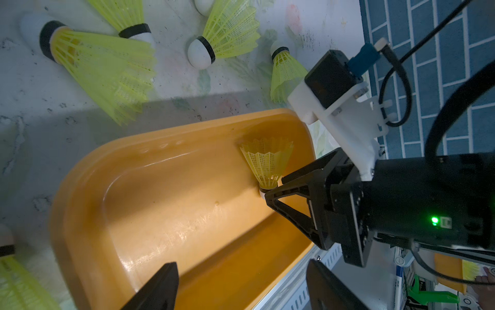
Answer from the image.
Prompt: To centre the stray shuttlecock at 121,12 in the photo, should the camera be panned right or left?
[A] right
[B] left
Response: B

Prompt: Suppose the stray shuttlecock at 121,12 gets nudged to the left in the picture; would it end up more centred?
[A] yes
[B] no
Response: B

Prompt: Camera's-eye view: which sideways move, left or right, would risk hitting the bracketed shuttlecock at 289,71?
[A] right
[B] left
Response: A

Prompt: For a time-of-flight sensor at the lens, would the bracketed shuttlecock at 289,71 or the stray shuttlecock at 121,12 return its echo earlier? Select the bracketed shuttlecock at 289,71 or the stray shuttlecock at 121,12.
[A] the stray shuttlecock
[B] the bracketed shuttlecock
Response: A

